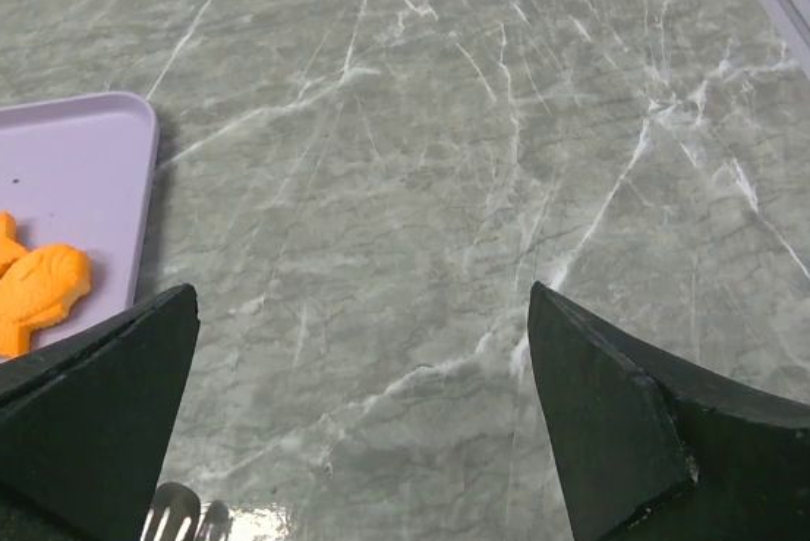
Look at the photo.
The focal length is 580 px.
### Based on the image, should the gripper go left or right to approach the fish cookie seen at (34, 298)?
left

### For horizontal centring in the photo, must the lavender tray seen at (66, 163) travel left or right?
right

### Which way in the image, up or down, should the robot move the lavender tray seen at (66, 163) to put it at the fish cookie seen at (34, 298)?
down

